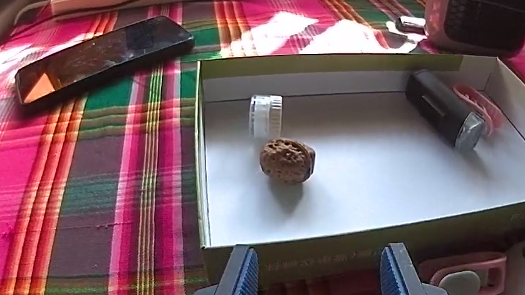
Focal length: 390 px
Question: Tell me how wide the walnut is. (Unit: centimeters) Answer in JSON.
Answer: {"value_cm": 2.9}

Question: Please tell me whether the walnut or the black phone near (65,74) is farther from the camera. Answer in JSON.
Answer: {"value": "black phone"}

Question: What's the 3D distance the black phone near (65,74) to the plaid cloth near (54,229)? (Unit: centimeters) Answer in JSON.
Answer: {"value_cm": 14.8}

